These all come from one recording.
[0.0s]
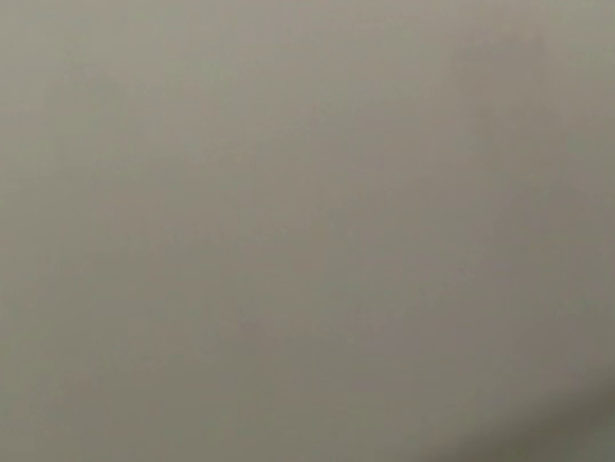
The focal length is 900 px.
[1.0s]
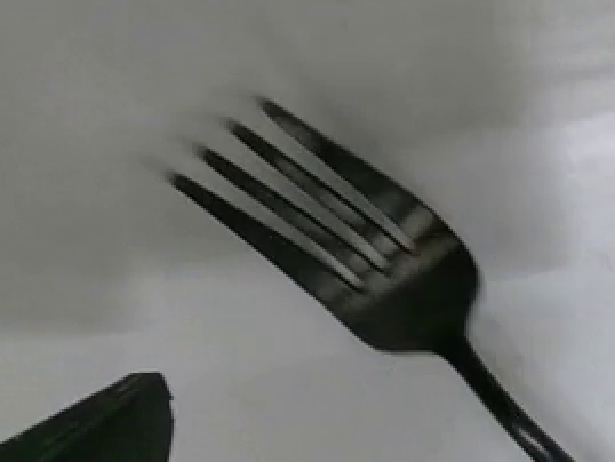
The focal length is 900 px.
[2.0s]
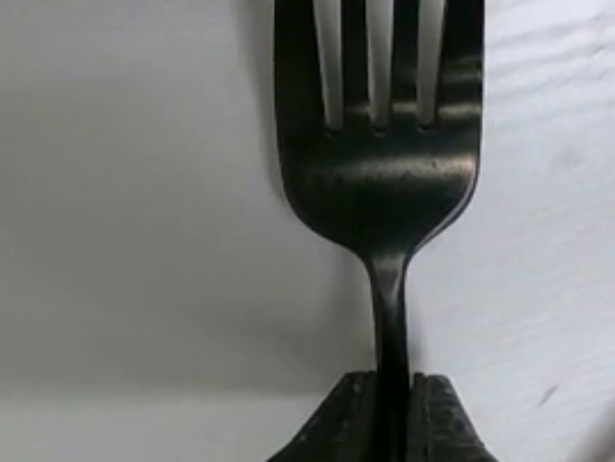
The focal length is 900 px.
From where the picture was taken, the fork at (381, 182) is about 11.7 centimetres away.
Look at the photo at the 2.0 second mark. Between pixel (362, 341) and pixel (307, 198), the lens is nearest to pixel (307, 198).
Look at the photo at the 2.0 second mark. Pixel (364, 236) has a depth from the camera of 12.1 centimetres.
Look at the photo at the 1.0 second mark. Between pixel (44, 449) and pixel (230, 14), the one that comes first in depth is pixel (44, 449).
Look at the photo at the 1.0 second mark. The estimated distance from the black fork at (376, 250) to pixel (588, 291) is 4.2 centimetres.
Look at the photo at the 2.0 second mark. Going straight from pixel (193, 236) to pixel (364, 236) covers 2.5 centimetres.
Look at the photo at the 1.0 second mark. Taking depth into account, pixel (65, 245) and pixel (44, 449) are 5.1 centimetres apart.
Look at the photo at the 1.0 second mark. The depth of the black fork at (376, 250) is 15.5 centimetres.
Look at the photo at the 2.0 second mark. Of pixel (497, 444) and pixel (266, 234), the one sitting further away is pixel (497, 444).
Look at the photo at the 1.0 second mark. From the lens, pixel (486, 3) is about 13.5 centimetres away.
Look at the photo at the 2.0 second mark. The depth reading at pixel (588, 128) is 12.7 centimetres.
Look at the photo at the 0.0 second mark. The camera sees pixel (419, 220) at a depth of 15.9 centimetres.
